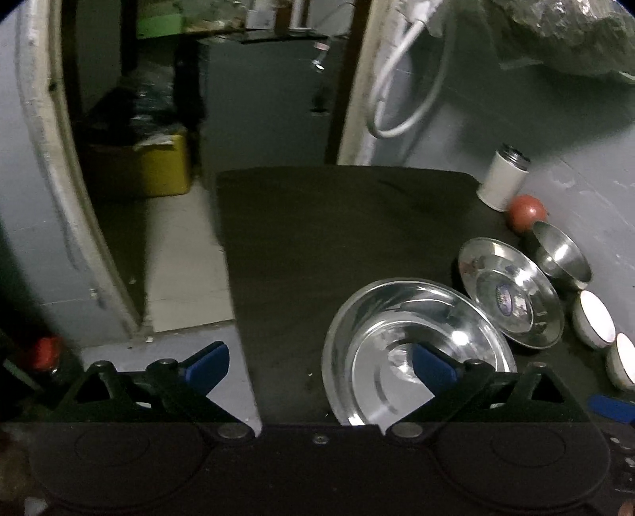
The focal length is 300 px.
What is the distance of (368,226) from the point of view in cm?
34.7

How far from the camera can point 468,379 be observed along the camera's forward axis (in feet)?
0.258

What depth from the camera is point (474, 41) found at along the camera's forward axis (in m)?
0.410

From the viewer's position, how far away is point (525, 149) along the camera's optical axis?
404 millimetres

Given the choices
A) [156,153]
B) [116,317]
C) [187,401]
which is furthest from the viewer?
[156,153]

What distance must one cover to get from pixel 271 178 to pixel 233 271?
0.174 meters

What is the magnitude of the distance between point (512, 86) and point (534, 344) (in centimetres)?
45.4

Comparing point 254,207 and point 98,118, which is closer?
point 254,207

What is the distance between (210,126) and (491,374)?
3.360 ft

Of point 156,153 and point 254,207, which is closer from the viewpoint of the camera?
point 254,207

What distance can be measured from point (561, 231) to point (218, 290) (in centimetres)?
117.7

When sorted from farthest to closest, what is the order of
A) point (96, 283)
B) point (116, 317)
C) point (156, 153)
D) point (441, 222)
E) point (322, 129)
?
point (156, 153) → point (322, 129) → point (116, 317) → point (96, 283) → point (441, 222)

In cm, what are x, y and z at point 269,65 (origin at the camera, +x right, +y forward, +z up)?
(-17.2, 74.7, 64.1)

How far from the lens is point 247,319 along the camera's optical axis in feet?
0.766

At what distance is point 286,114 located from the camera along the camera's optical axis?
89.8 cm

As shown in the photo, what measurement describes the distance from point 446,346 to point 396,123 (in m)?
0.621

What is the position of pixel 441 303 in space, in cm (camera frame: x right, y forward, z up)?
(8.7, 20.8, -2.4)

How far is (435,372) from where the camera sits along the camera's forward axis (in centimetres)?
11.0

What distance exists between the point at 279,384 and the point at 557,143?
1.724 ft

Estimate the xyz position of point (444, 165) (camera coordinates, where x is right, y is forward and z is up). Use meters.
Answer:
(0.274, 0.610, 0.242)

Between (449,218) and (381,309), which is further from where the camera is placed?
(449,218)

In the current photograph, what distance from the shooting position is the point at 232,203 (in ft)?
1.100

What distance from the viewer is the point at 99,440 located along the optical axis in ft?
0.142
